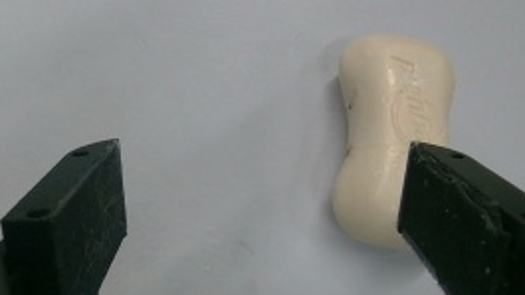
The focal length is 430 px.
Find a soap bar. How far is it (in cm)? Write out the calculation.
Position in the image: (397, 74)
Opposite edges: (377, 244), (401, 38)
Span in pixels = sqrt((401 - 377)^2 + (244 - 38)^2) = 207 px
Real span ≈ 8.6 cm
Distance from the camera = focal length * real span / span in pixels = 430 * 8.6 / 207 = 17.9 cm
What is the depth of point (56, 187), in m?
0.082
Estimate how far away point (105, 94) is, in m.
0.188
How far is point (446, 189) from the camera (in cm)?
8.9
